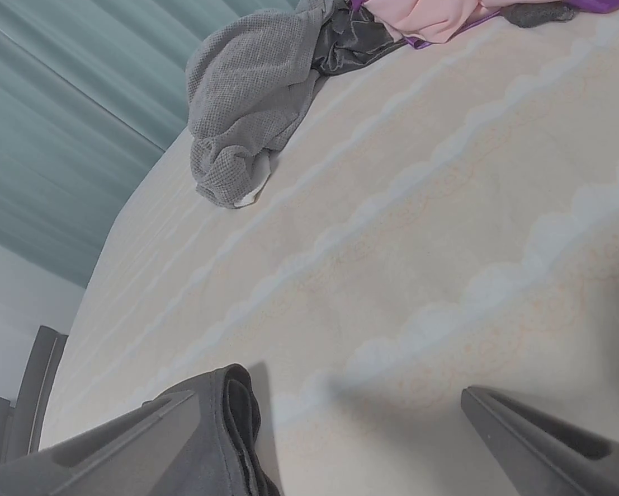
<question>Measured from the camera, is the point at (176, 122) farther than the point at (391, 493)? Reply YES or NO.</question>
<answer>YES</answer>
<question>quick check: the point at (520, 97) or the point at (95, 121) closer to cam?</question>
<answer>point at (520, 97)</answer>
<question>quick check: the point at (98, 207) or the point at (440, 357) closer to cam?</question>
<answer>point at (440, 357)</answer>
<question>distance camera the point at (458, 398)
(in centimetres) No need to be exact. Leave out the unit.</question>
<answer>9</answer>
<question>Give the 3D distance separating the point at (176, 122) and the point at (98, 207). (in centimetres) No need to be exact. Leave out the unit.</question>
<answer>83</answer>
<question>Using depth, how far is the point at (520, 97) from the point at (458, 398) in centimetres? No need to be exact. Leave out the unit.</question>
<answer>15</answer>
